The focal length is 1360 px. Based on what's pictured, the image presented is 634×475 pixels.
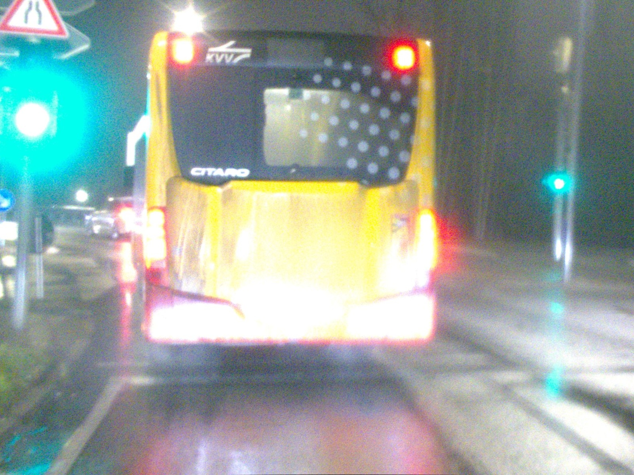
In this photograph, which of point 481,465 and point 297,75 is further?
point 297,75

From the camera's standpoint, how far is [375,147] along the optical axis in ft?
36.4

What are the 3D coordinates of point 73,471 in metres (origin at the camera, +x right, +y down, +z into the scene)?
(-1.43, 1.38, 8.05)

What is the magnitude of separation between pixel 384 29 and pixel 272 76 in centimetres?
99

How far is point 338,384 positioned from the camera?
1184 cm

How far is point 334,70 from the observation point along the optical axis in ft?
36.2

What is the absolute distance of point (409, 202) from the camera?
11.2 m

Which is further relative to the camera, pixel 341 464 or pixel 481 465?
pixel 341 464

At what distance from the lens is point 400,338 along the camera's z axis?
442 inches

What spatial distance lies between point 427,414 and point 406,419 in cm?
116

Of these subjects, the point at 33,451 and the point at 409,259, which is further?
the point at 409,259

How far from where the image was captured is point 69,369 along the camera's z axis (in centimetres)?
1252

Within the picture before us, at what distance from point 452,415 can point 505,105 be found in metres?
47.7

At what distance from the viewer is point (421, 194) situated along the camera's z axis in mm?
11165

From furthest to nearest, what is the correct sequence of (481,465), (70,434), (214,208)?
(214,208) → (70,434) → (481,465)

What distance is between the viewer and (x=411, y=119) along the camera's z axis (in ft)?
36.5

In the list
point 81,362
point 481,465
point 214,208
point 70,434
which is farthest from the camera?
point 81,362

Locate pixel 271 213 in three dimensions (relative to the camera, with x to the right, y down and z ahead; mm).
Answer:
(-372, -197, 11013)

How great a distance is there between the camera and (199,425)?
10.9m

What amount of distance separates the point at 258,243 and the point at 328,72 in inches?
58.9

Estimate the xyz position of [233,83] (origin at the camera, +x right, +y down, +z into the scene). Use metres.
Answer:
(-0.68, -1.24, 10.99)

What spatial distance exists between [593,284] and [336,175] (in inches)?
713

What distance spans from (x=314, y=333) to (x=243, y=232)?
1006 millimetres
